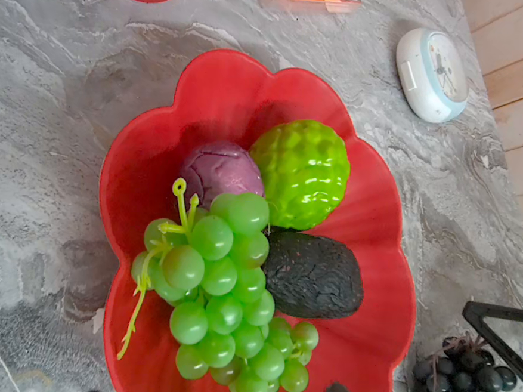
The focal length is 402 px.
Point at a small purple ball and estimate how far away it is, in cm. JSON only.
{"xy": [221, 173], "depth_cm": 23.2}
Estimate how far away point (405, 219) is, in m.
0.417
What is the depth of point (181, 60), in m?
0.301
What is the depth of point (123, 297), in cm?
19.4
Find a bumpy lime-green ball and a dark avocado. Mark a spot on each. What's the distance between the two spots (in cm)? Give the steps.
Bumpy lime-green ball: pixel (304, 173), depth ≈ 25.1 cm
Dark avocado: pixel (313, 274), depth ≈ 25.7 cm
Gap in the image plane ≈ 6.1 cm
Depth gap = 25.7 - 25.1 = 0.6 cm
Distance = sqrt(gap in the image plane^2 + depth gap^2) = sqrt(6.1^2 + 0.6^2) = 6.1 cm
